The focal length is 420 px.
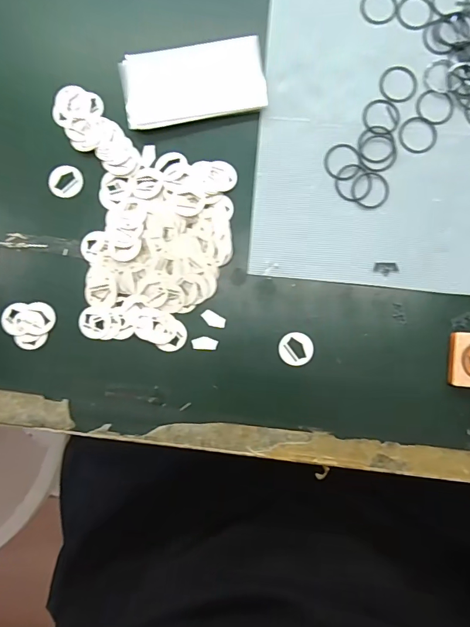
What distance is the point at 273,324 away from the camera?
0.773 ft

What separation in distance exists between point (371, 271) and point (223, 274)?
8.3cm

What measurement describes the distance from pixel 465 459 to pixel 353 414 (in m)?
0.065

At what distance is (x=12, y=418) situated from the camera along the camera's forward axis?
23.6cm

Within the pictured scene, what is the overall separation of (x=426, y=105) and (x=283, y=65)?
0.278 ft

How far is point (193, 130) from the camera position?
24.4cm

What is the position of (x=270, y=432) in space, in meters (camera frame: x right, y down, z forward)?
(0.020, 0.066, 0.234)

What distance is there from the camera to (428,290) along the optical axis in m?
0.232

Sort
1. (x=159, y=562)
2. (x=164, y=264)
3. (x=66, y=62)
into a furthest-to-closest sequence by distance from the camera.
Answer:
(x=66, y=62), (x=159, y=562), (x=164, y=264)

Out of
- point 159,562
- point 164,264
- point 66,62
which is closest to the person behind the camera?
point 164,264

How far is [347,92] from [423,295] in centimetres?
12.3

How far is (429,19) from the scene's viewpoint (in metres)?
0.240

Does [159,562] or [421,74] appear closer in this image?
[421,74]

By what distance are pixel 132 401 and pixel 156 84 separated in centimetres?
18.2

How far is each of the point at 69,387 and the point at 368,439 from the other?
17.0 cm

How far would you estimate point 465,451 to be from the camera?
0.231 meters

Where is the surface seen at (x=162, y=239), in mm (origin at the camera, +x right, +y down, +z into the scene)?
(-40, -41, 231)

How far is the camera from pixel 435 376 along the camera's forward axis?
23.2cm

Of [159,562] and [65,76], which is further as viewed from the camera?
[65,76]

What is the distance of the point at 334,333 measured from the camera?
23.4 cm

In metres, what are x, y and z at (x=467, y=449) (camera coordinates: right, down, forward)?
(0.128, 0.075, 0.231)

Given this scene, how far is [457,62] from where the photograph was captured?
23.5 centimetres

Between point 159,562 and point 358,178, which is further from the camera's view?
point 159,562
